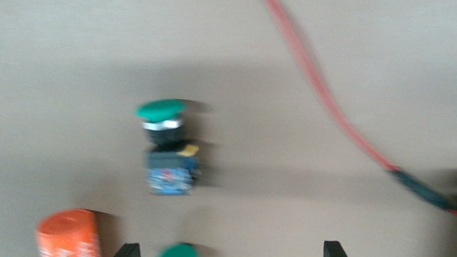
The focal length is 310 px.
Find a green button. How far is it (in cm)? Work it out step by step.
Location: (163, 110)
Edges: (137, 115), (185, 105)
Size in pixels = sqrt((185 - 137)^2 + (115 - 105)^2) = 49 px
True size: about 3.8 cm
Depth = focal length * true size / size in pixels = 310 * 3.8 / 49 = 24.0 cm
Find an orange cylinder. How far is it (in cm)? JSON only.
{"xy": [67, 234], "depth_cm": 28.2}
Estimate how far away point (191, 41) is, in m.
0.252
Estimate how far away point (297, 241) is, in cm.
29.0
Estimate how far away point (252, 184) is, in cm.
28.0
